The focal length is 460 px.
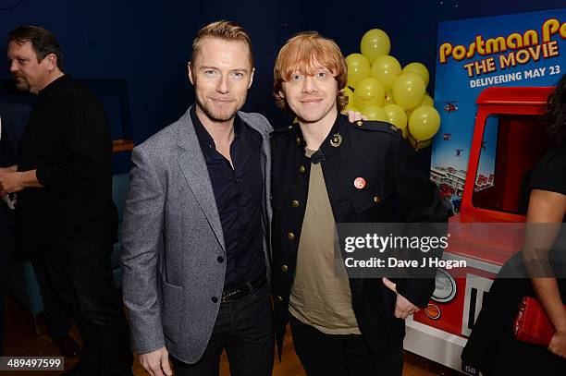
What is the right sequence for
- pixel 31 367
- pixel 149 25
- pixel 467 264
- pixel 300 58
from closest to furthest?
1. pixel 300 58
2. pixel 467 264
3. pixel 31 367
4. pixel 149 25

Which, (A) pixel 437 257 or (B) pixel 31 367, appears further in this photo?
(B) pixel 31 367

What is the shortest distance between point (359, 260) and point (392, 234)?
0.16 meters

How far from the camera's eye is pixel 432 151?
126 inches

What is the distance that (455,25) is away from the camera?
2.96 m

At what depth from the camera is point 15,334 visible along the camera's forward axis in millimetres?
3023

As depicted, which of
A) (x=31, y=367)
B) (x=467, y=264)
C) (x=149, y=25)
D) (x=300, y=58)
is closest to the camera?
(x=300, y=58)

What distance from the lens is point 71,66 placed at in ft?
11.8

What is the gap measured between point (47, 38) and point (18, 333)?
1.94 meters

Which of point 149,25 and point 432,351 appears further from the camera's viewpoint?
point 149,25

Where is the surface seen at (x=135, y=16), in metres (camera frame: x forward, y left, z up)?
(3.94, 1.26, 1.47)

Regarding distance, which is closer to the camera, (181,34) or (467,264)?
(467,264)

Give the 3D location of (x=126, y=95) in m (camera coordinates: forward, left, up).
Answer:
(4.04, 1.38, 0.81)

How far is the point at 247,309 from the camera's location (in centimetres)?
150

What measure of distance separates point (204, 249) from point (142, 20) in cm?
325

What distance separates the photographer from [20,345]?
114 inches

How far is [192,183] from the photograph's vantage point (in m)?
1.32

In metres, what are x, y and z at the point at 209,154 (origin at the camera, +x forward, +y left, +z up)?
(1.39, 0.22, 0.10)

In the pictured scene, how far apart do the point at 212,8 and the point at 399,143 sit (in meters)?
3.37

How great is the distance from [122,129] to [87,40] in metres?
0.84

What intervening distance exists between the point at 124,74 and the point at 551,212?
353 cm

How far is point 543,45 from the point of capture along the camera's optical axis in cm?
263

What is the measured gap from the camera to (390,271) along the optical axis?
1.49 meters
